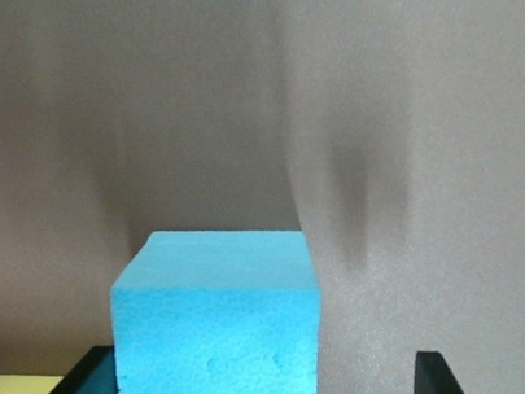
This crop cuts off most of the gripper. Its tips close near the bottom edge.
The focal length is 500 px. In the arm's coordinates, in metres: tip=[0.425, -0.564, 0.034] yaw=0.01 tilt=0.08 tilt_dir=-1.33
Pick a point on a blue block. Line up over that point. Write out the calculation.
Blue block: pixel (215, 307)
Spot straight below the gripper: (268, 376)
Error right in the picture ~ -0.012 m
Error up in the picture ~ 0.034 m
Picture right, in the arm's axes = (cos(yaw), sin(yaw)) = (cos(0.01), sin(0.01)) = (1.000, 0.010)
Picture up, in the arm's axes = (-sin(yaw), cos(yaw)) = (-0.010, 1.000)
Move = error right * picture right + error up * picture up = -0.012 * (1.000, 0.010) + 0.034 * (-0.010, 1.000) = (-0.012, 0.034) m
New position = tip + move = (0.425, -0.564) + (-0.012, 0.034) = (0.413, -0.530) m
Length of the move = sqrt((-0.012)**2 + 0.034**2) = 0.036 m
Lined up already (within 0.02 m)? 0.036 >= 0.02, so no
